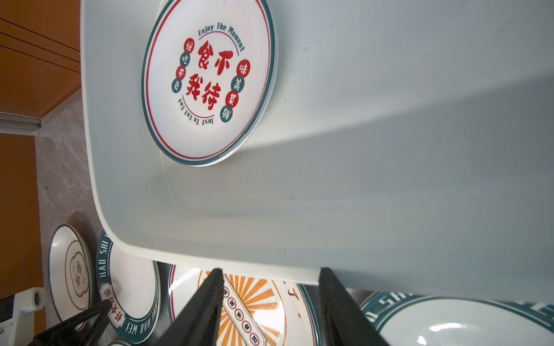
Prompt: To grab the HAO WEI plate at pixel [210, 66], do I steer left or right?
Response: left

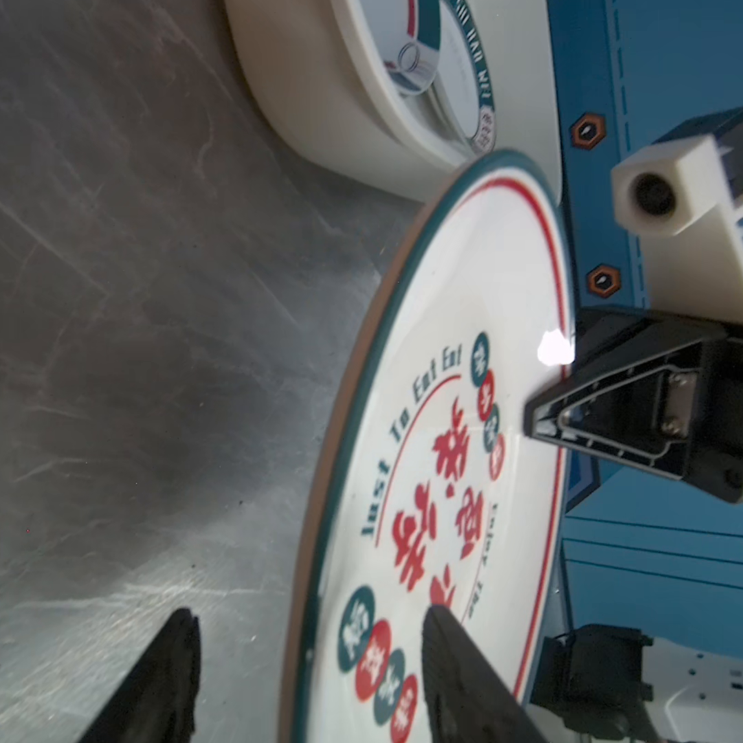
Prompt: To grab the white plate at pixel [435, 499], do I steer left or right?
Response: right

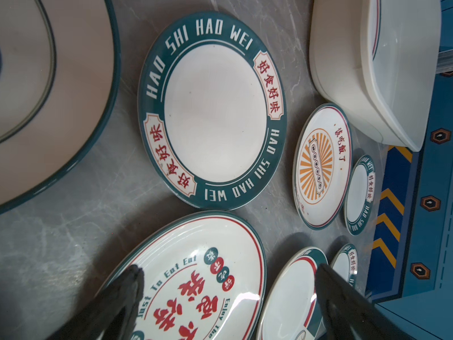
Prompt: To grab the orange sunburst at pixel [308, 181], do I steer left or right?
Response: right

